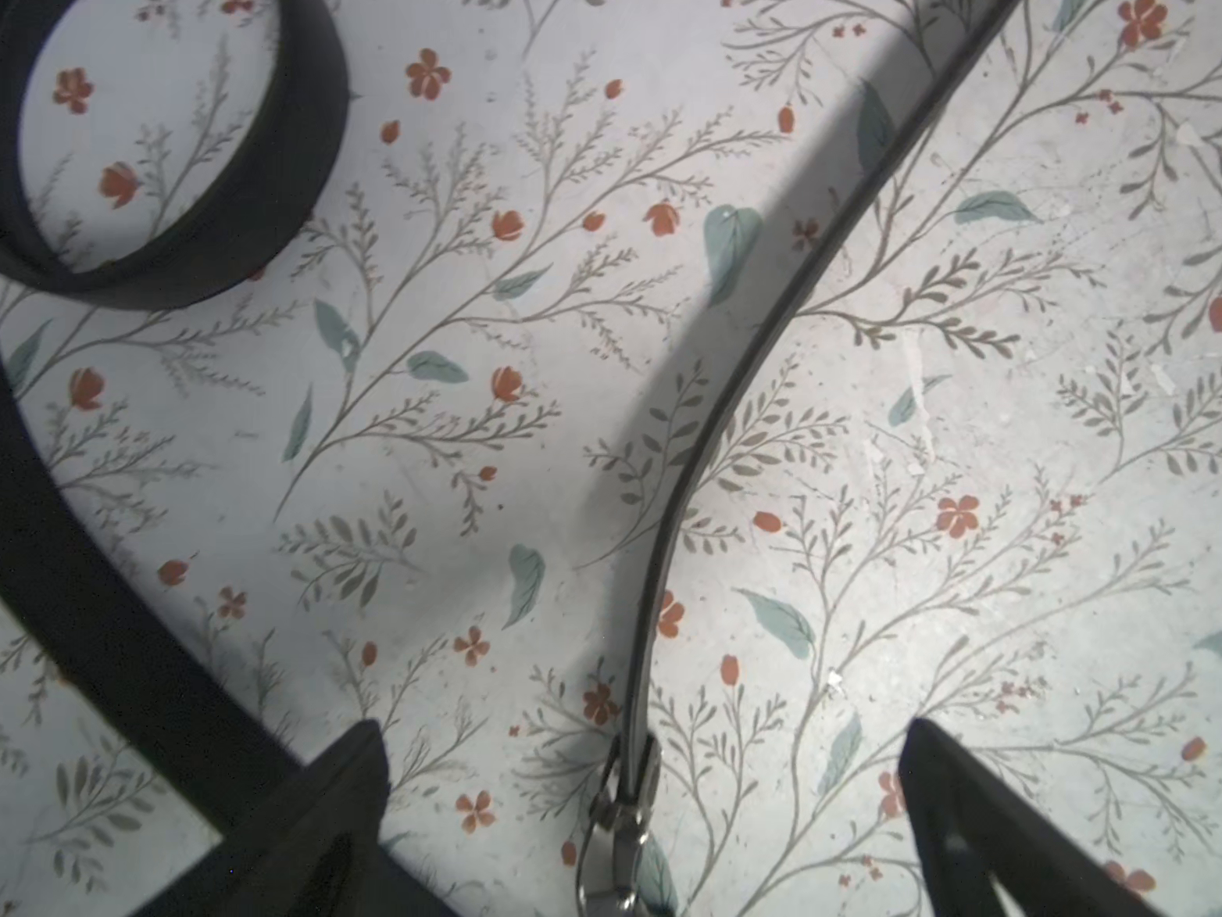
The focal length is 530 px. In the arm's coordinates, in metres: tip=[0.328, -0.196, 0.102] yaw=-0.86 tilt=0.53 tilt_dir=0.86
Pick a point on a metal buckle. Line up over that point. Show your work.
Metal buckle: at (617, 821)
Going straight down, the gripper lands at: (662, 620)
Error right in the picture: about -0.014 m
Error up in the picture: about -0.054 m
Picture right, in the arm's axes = (cos(yaw), sin(yaw)) = (cos(-0.86), sin(-0.86)) = (0.652, -0.758)
Picture up, in the arm's axes = (-sin(yaw), cos(yaw)) = (0.758, 0.652)
Move = error right * picture right + error up * picture up = -0.014 * (0.652, -0.758) + (-0.054) * (0.758, 0.652) = (-0.050, -0.025) m
Goal = tip + move = (0.328, -0.196) + (-0.050, -0.025) = (0.278, -0.221) m
Distance to move = sqrt((-0.050)^2 + (-0.025)^2) = 0.056 m
Already lined up (within 0.02 m)? 0.056 >= 0.02, so no
